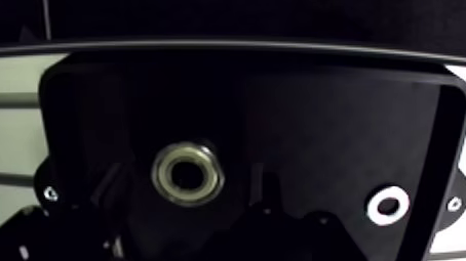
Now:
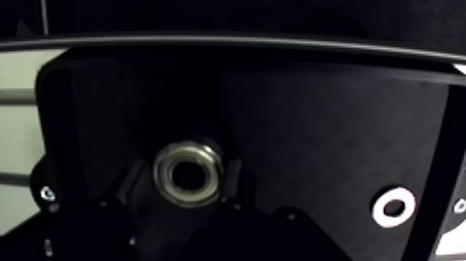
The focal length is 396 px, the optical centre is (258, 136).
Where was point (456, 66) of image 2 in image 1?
[446, 66]
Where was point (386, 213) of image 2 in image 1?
[380, 211]
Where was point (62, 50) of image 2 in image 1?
[64, 54]
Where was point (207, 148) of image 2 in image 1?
[205, 149]
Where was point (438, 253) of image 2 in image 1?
[432, 251]
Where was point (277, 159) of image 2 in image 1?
[273, 159]
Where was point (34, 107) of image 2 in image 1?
[37, 110]
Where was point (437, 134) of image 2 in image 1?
[430, 134]
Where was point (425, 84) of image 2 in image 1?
[416, 84]
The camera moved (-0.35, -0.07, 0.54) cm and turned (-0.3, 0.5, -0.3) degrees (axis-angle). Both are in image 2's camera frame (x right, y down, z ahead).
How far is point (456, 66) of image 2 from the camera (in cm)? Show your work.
Same point in image 1: (446, 66)
Lens distortion: too large to triangulate
Estimated depth ≈ 17.0 cm
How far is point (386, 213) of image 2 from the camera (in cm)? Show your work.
Same point in image 1: (380, 211)
Lens distortion: too large to triangulate
Estimated depth ≈ 19.8 cm
